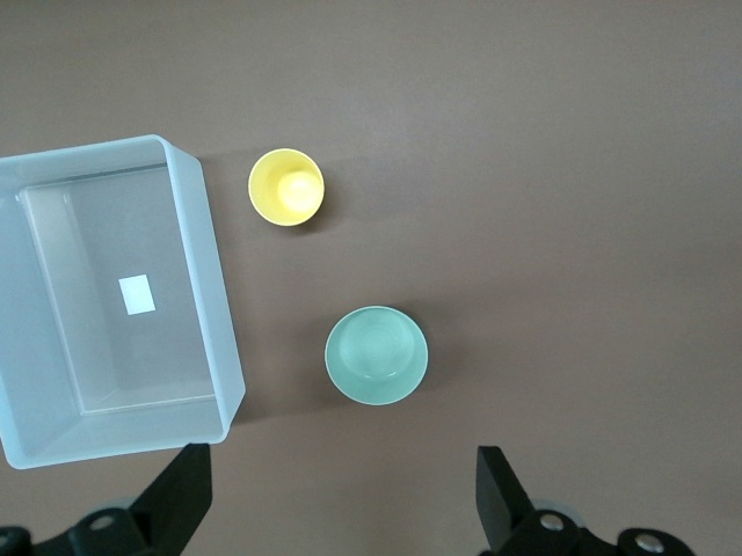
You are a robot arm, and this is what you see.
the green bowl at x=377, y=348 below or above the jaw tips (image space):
above
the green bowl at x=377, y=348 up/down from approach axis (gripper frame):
down 5 cm
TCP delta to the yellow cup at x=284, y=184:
left 10 cm / up 15 cm / forward 38 cm
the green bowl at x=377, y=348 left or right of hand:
right
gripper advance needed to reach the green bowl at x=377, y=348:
40 cm
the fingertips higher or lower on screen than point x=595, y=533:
higher
